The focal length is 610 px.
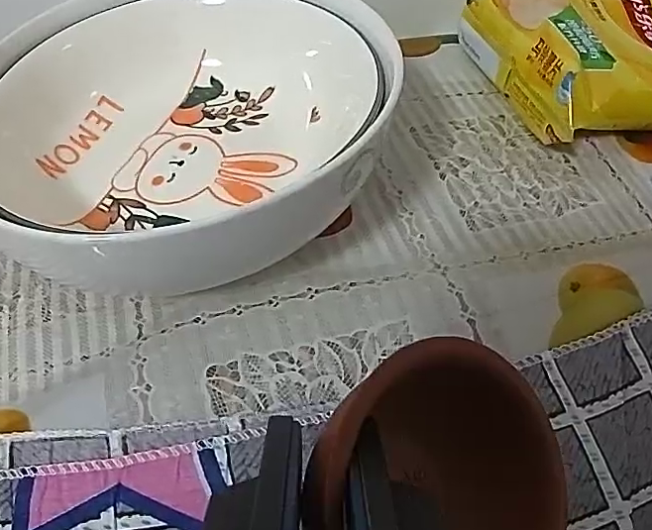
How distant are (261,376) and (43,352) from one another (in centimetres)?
9.2

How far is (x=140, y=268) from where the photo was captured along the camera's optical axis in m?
0.19

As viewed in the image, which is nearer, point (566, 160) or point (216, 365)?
point (216, 365)

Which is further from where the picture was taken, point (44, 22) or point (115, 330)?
point (44, 22)

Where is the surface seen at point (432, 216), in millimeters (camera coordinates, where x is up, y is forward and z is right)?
(22, 274, 48)

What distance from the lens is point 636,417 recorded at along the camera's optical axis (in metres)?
0.21

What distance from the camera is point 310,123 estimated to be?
0.28 m

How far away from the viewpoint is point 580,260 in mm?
249

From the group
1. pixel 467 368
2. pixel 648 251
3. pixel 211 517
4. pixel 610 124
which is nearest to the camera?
pixel 211 517

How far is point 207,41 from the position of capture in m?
0.30

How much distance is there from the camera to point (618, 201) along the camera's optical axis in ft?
0.93

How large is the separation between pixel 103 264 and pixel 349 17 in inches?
6.50

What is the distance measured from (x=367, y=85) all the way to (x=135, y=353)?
141 mm

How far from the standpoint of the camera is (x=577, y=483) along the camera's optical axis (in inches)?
7.50

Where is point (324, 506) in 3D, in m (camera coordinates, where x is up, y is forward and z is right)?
(-0.042, 0.101, 0.000)

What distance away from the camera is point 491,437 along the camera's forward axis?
0.457 feet

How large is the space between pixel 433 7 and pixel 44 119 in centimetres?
24.7

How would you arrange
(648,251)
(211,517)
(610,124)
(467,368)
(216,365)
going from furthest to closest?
(610,124)
(648,251)
(216,365)
(467,368)
(211,517)

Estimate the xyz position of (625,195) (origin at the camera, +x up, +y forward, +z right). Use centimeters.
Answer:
(3.6, 28.6, 15.4)

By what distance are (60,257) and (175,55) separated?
16.3cm

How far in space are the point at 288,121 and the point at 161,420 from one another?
15.5cm

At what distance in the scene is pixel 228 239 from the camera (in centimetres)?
18.8

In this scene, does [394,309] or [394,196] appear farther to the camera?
[394,196]
